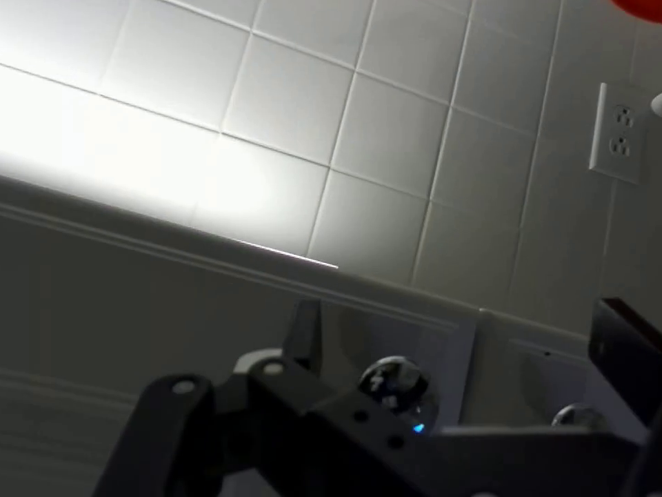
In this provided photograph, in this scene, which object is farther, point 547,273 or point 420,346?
point 547,273

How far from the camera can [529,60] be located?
0.564 m

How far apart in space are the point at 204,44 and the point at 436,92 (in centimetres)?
24.0

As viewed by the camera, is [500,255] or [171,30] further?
[500,255]

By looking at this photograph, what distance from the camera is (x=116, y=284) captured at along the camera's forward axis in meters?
0.172

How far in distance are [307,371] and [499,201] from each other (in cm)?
46.8

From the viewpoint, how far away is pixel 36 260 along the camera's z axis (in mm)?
168

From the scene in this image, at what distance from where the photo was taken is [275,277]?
0.182 metres

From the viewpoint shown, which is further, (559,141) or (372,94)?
(559,141)

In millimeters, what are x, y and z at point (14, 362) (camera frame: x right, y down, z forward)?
(-98, 35, 164)

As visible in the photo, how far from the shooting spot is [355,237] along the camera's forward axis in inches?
19.76

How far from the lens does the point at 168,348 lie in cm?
17.3

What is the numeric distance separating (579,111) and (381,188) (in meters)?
0.261

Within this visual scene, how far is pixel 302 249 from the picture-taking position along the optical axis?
1.611ft

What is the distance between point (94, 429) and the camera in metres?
0.167

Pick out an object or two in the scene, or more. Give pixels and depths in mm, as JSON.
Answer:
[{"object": "silver knob", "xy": [394, 385], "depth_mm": 174}]

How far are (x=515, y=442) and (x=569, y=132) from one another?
0.556 metres

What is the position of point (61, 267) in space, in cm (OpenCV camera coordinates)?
(-8.6, 0.6, 16.9)
